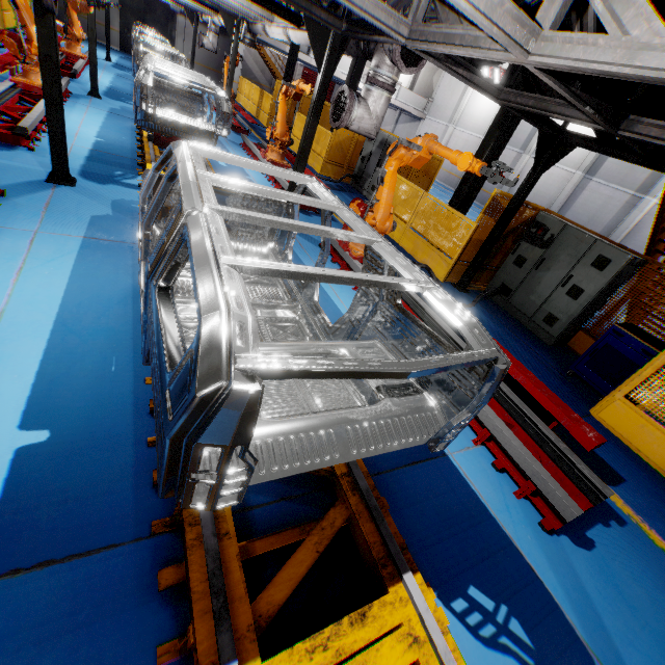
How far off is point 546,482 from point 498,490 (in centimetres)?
45

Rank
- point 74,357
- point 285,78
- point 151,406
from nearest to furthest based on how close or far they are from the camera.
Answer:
1. point 151,406
2. point 74,357
3. point 285,78

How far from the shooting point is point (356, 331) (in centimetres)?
320

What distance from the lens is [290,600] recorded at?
2.13m

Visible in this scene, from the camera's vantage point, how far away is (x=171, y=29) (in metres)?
25.7

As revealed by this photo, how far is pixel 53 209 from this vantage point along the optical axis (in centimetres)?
469

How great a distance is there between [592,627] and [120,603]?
11.5 ft

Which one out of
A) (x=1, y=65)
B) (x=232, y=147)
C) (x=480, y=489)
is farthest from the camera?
(x=232, y=147)

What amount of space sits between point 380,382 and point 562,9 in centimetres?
339

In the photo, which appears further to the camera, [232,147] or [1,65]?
[232,147]

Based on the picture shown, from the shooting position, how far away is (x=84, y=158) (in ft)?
21.2

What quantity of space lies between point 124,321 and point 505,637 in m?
4.28

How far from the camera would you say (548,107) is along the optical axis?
473 cm

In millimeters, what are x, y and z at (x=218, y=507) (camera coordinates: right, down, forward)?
(-481, 740, 1405)

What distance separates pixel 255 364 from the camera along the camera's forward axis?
1115 mm

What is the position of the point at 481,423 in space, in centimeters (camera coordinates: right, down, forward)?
(179, 109, 399)

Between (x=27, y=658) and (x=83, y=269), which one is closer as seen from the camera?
(x=27, y=658)

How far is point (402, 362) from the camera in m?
1.42

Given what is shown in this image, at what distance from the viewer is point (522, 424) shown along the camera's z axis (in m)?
4.05

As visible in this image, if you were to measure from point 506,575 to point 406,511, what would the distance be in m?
0.93

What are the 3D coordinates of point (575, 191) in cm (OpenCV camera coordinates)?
(1458, -846, 1998)

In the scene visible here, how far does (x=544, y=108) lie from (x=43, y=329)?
6.76 meters
